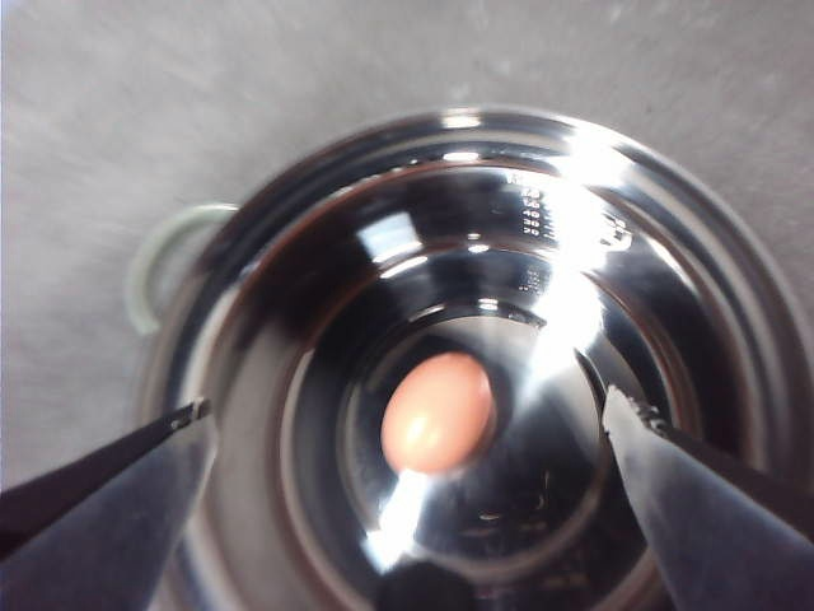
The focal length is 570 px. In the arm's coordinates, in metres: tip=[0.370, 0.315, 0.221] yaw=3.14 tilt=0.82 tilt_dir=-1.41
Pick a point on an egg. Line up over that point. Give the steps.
Egg: at (439, 413)
Spot straight below the gripper: (468, 496)
Offset right in the image ≈ -0.007 m
Offset up in the image ≈ 0.028 m
Image right, in the arm's axes = (cos(yaw), sin(yaw)) = (cos(3.14), sin(3.14)) = (-1.000, 0.002)
Image up, in the arm's axes = (-sin(yaw), cos(yaw)) = (-0.002, -1.000)
Move = offset right × image right + offset up × image up = -0.007 × (-1.000, 0.002) + 0.028 × (-0.002, -1.000) = (0.007, -0.028) m
New position = tip + move = (0.370, 0.315) + (0.007, -0.028) = (0.377, 0.287) m
Length of the move = √(0.007² + (-0.028)²) = 0.029 m
Lined up to begin with (within 0.02 m)? 0.029 ≥ 0.02, so no
